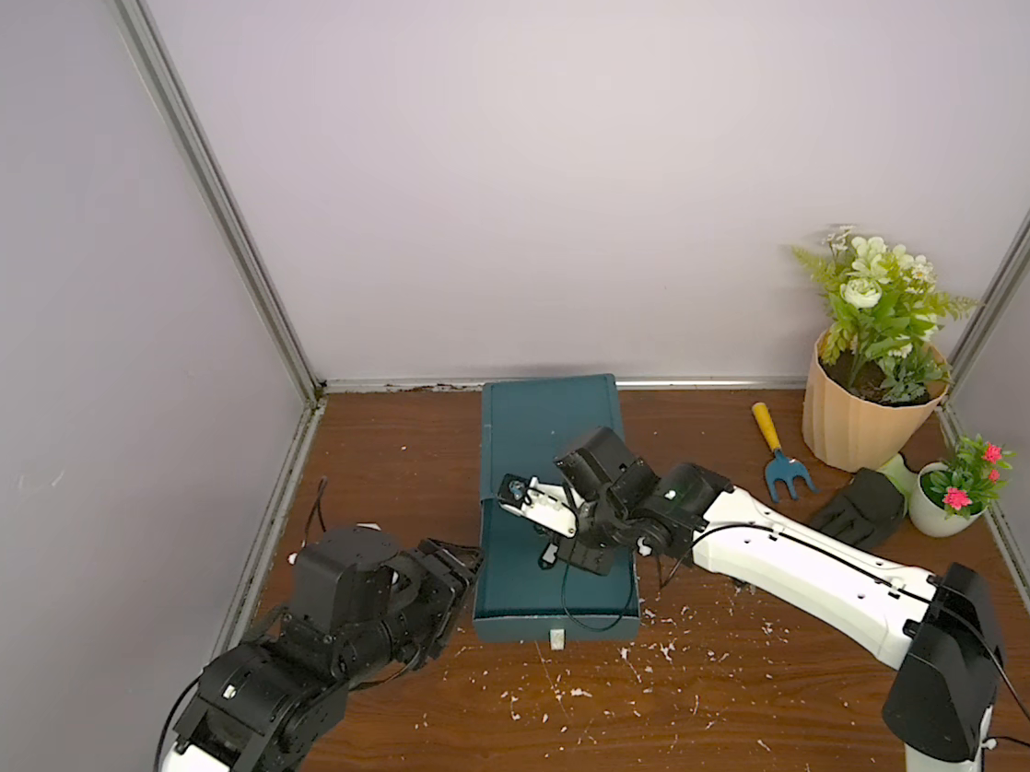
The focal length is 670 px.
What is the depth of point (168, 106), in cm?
85.1
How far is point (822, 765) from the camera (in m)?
0.818
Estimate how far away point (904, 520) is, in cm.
103.8
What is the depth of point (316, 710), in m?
0.448
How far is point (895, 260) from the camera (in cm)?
93.4
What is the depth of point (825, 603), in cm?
51.4
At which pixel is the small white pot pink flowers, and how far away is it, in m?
(947, 497), 0.930 m
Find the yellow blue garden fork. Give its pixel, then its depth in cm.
(779, 468), 110.6 cm
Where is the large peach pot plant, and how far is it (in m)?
(878, 367), 1.031 m
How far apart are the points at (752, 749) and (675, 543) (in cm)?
41.2
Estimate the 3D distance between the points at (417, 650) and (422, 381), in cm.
79.8
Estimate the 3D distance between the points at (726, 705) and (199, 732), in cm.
62.7
